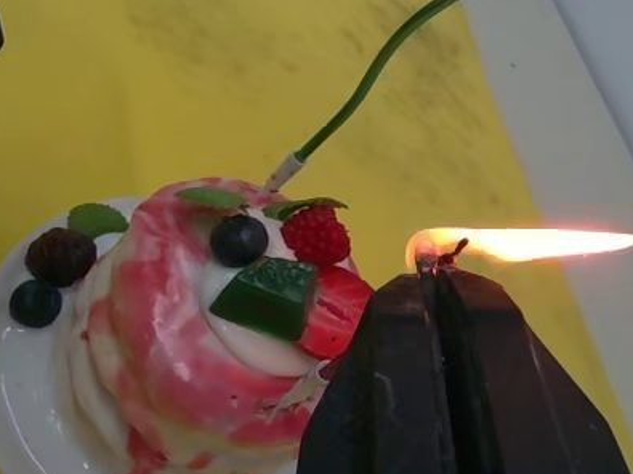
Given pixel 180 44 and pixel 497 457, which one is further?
pixel 180 44

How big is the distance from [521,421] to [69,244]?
178 millimetres

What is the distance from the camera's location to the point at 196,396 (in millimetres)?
160

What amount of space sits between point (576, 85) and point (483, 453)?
630 millimetres

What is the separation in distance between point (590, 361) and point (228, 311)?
300mm

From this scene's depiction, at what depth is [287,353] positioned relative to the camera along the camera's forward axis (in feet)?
0.55

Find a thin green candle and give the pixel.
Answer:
[388, 48]

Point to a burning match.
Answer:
(431,263)

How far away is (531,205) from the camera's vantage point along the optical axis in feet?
1.43

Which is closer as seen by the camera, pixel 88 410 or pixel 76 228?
pixel 88 410

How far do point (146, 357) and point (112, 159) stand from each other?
0.12 m

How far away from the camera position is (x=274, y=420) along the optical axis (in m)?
0.17

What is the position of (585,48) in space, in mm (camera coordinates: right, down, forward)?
(304, -213, 672)

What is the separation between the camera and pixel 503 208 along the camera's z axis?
1.355ft

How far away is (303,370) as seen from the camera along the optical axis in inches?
6.72

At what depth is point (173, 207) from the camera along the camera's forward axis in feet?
0.60

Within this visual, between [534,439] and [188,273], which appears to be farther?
[188,273]

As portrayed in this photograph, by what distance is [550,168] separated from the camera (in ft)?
1.59

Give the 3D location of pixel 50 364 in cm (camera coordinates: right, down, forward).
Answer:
(-8.0, 3.9, 19.8)
